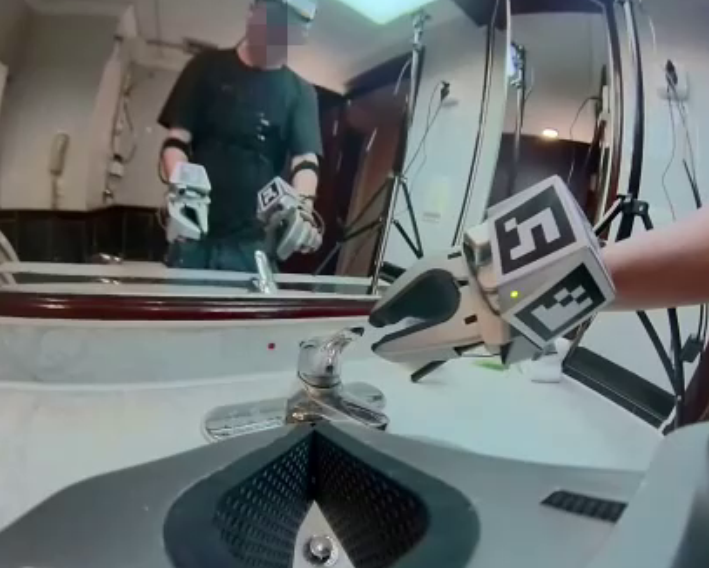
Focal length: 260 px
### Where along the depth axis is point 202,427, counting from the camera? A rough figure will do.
~10in

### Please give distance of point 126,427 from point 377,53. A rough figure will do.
~80in

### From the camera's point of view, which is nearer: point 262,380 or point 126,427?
point 126,427

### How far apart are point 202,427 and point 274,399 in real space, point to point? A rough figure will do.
~4in

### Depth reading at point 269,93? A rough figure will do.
~29in

